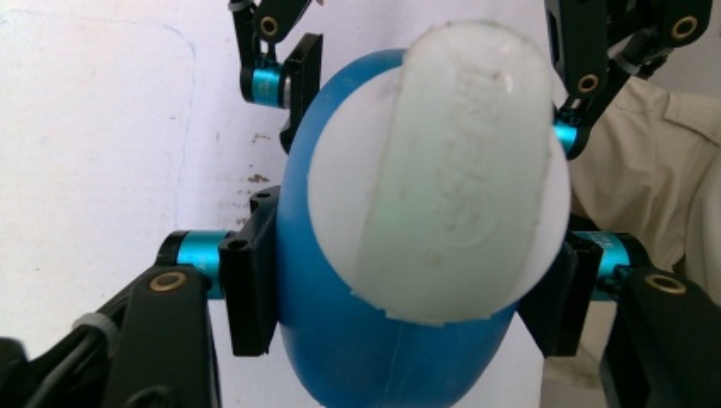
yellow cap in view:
Nope.
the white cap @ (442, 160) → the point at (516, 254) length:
0.022 m.
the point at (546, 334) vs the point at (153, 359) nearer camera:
The point at (153, 359).
